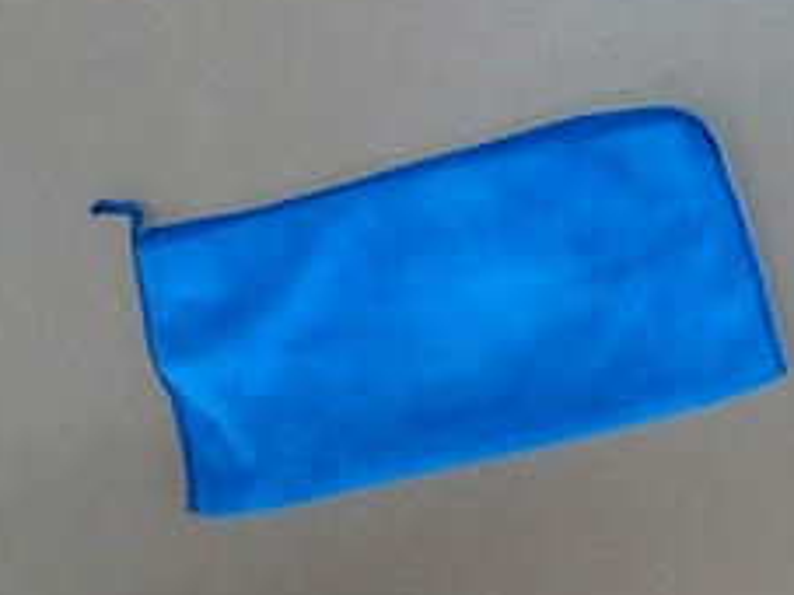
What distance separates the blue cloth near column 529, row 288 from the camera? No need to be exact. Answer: Roughly 66 centimeters from the viewpoint.
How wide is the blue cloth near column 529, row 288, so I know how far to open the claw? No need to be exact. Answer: 15 centimeters or so.
